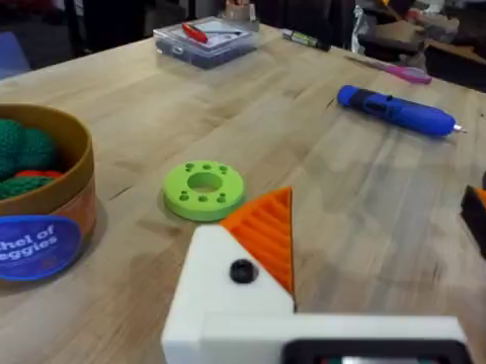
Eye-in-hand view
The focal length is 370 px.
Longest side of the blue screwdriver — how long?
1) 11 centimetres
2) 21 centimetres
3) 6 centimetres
2) 21 centimetres
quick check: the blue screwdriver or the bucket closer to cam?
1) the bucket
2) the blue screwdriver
1) the bucket
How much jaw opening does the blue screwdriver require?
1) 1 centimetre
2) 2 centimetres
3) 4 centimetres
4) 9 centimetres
3) 4 centimetres
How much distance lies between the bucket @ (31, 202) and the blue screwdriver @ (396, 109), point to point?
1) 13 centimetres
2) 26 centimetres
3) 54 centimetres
3) 54 centimetres
